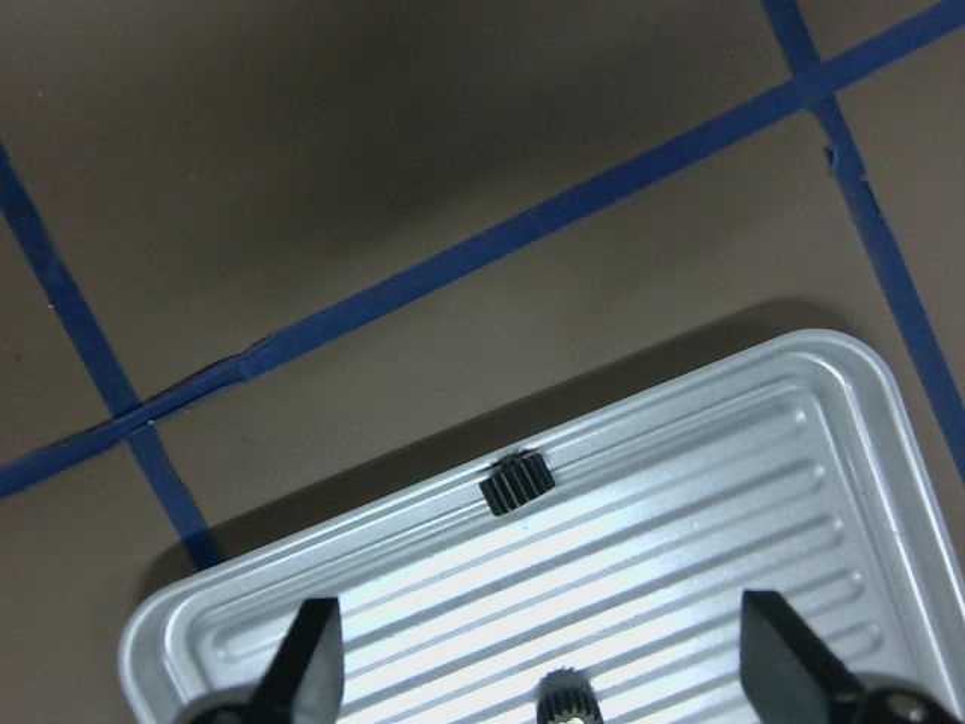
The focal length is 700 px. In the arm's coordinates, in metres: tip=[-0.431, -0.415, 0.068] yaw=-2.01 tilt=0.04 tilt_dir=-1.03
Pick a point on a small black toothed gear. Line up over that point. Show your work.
Small black toothed gear: pixel (517, 486)
Where the gripper would land: (520, 532)
Gap right in the picture ~ -0.001 m
Gap up in the picture ~ 0.017 m
Picture right, in the arm's axes = (cos(yaw), sin(yaw)) = (cos(-2.01), sin(-2.01)) = (-0.425, -0.905)
Picture up, in the arm's axes = (-sin(yaw), cos(yaw)) = (0.905, -0.425)
Move = gap right * picture right + gap up * picture up = -0.001 * (-0.425, -0.905) + 0.017 * (0.905, -0.425) = (0.016, -0.006) m
Goal = tip + move = (-0.431, -0.415) + (0.016, -0.006) = (-0.415, -0.421) m
Length of the move = sqrt(0.016**2 + (-0.006)**2) = 0.017 m
Lined up before the move (within 0.02 m)? 0.017 < 0.02, so yes
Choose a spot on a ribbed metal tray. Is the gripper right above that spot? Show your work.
Ribbed metal tray: pixel (753, 438)
Where the gripper would land: (520, 532)
Gap right in the picture ~ 0.075 m
Gap up in the picture ~ 0.029 m
Picture right, in the arm's axes = (cos(yaw), sin(yaw)) = (cos(-2.01), sin(-2.01)) = (-0.425, -0.905)
Picture up, in the arm's axes = (-sin(yaw), cos(yaw)) = (0.905, -0.425)
Move = gap right * picture right + gap up * picture up = 0.075 * (-0.425, -0.905) + 0.029 * (0.905, -0.425) = (-0.006, -0.080) m
Goal = tip + move = (-0.431, -0.415) + (-0.006, -0.080) = (-0.437, -0.495) m
Length of the move = sqrt((-0.006)**2 + (-0.080)**2) = 0.080 m
Lined up (within 0.02 m)? 0.080 >= 0.02, so no
